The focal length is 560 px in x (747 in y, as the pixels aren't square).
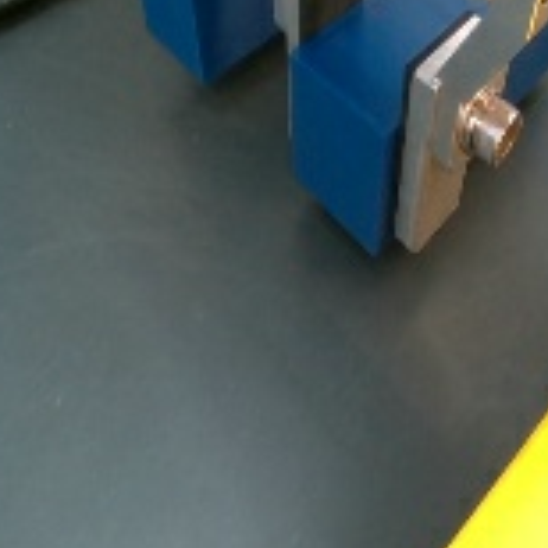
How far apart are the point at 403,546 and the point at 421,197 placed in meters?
0.058

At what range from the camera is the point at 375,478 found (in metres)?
0.123

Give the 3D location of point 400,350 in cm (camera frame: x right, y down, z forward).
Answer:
(3.2, 1.4, 13.8)

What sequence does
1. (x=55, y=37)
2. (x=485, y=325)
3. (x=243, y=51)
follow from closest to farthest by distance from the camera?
(x=485, y=325) → (x=243, y=51) → (x=55, y=37)

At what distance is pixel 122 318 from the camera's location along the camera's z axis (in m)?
0.150

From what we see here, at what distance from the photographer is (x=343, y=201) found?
0.466ft

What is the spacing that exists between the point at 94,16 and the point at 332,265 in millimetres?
127

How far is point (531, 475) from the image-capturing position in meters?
0.082

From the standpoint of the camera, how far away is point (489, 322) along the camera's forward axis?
13.9 cm

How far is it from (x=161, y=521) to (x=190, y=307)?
4.3 centimetres

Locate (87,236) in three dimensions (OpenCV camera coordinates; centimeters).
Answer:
(-5.2, -0.8, 16.4)

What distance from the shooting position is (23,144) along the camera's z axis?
0.606 ft

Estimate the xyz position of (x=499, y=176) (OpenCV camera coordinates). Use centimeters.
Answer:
(6.9, -2.2, 16.3)

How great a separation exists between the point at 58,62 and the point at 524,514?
18.7 centimetres

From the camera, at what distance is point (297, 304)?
0.482 ft

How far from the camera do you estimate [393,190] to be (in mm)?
131

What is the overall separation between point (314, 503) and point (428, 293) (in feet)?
0.171

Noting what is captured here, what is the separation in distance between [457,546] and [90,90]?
16.5 cm

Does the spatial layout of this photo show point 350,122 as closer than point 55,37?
Yes

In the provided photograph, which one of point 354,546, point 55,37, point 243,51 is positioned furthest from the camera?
point 55,37

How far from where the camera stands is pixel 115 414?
5.37 inches

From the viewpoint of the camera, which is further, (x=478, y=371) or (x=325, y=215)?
(x=325, y=215)

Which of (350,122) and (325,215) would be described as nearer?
(350,122)
